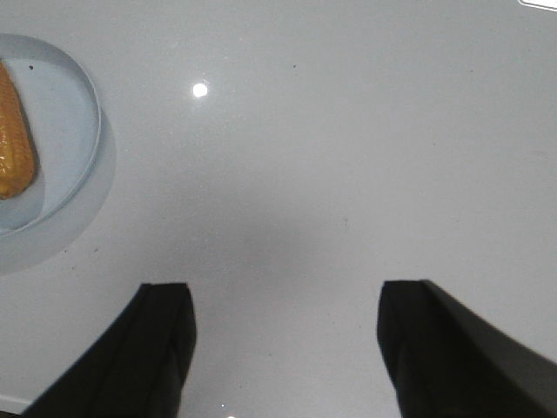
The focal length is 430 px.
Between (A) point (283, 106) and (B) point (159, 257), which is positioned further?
(A) point (283, 106)

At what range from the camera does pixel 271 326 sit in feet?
1.067

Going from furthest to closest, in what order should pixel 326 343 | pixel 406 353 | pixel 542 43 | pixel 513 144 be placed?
pixel 542 43, pixel 513 144, pixel 326 343, pixel 406 353

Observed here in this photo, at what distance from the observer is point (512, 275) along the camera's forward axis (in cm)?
34.1

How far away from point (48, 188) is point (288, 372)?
0.787ft

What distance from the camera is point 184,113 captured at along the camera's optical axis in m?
0.375

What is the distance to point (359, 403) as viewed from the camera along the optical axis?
0.311 metres

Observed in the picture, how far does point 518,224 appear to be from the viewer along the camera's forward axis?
354mm

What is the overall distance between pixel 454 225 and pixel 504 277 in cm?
5.4

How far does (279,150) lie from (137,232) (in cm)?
13.5

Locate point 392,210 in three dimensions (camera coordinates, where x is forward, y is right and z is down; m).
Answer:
(0.354, 0.096, 0.009)

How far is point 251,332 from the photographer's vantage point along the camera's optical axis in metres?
0.324

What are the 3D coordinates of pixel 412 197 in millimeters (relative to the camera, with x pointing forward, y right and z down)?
(358, 114, -1)

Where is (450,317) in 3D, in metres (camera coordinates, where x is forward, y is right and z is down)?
(0.091, 0.037, 0.025)

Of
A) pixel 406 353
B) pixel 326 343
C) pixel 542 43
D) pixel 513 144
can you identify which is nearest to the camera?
pixel 406 353

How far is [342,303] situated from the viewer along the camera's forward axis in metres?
0.332

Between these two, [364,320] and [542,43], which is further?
[542,43]

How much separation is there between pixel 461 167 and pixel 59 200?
1.093 ft

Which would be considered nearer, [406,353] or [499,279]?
[406,353]

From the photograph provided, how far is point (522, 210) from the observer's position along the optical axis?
357mm

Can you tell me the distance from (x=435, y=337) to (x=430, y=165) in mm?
300

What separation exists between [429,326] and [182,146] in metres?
0.304

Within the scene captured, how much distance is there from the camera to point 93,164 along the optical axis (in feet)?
1.178
